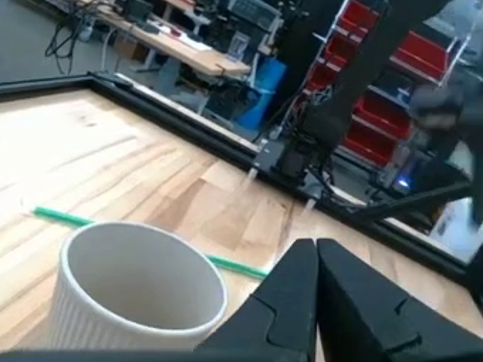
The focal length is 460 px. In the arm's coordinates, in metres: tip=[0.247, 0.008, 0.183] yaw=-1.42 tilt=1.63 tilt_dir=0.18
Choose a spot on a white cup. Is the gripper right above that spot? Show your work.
White cup: pixel (138, 300)
Spot straight below the gripper: below the image
Gap right in the image ≈ -0.038 m
Gap up in the image ≈ 0.132 m
Image right, in the arm's axes = (cos(yaw), sin(yaw)) = (cos(-1.42), sin(-1.42)) = (0.150, -0.989)
Image up, in the arm's axes = (-sin(yaw), cos(yaw)) = (0.989, 0.150)
Move = gap right × image right + gap up × image up = -0.038 × (0.150, -0.989) + 0.132 × (0.989, 0.150) = (0.125, 0.057) m
Goal = tip + move = (0.247, 0.008) + (0.125, 0.057) = (0.372, 0.065) m
Length of the move = √(0.125² + 0.057²) = 0.137 m
Lined up (within 0.02 m)? 0.137 ≥ 0.02, so no
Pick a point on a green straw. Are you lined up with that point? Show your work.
Green straw: pixel (47, 213)
Spot straight below the gripper: below the image
Gap right in the image ≈ -0.148 m
Gap up in the image ≈ 0.290 m
Image right, in the arm's axes = (cos(yaw), sin(yaw)) = (cos(-1.42), sin(-1.42)) = (0.150, -0.989)
Image up, in the arm's axes = (-sin(yaw), cos(yaw)) = (0.989, 0.150)
Move = gap right × image right + gap up × image up = -0.148 × (0.150, -0.989) + 0.290 × (0.989, 0.150) = (0.265, 0.190) m
Goal = tip + move = (0.247, 0.008) + (0.265, 0.190) = (0.512, 0.198) m
Length of the move = √(0.265² + 0.190²) = 0.326 m
Lined up (within 0.02 m)? 0.326 ≥ 0.02, so no
